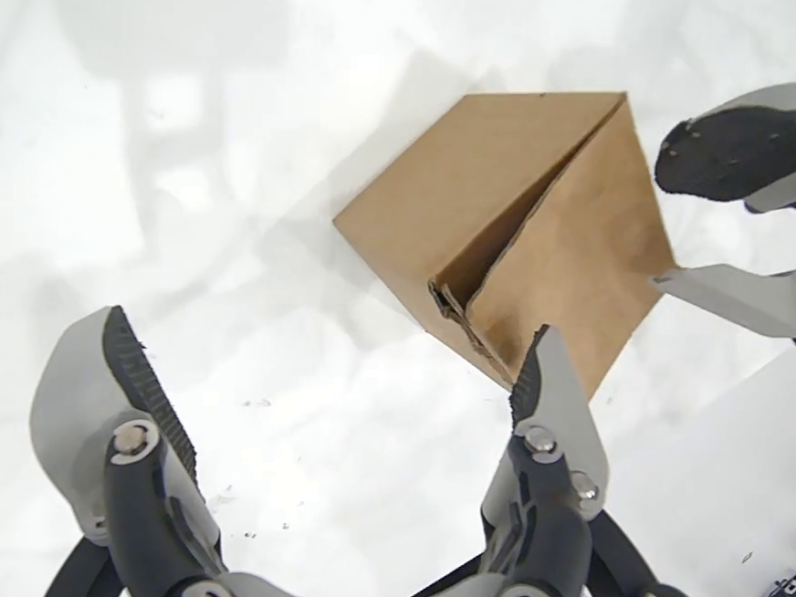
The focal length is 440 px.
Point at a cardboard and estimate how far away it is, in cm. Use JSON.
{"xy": [518, 216], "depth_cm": 12.5}
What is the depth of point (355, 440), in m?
0.25
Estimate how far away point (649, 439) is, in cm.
38.0
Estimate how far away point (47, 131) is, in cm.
13.8
